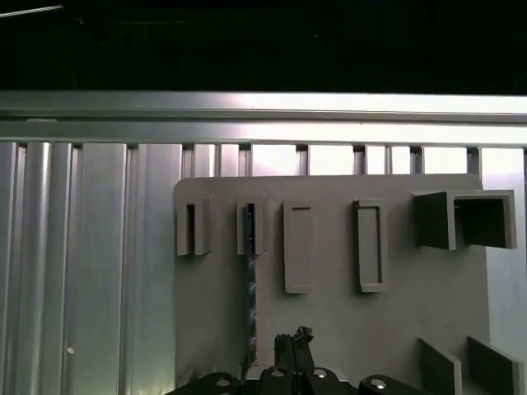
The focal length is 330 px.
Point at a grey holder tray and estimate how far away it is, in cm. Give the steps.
Location: (370, 261)
Endpoints: (176, 287), (486, 284)
Apparent size = sqrt((486 - 176)^2 + (287 - 284)^2) = 310 px
Real size: about 20.7 cm
Distance from the camera = focal length * real size / apparent size = 330 * 20.7 / 310 = 22.0 cm
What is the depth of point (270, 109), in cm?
22.4
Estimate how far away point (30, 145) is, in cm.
22.5
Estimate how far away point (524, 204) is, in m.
0.224
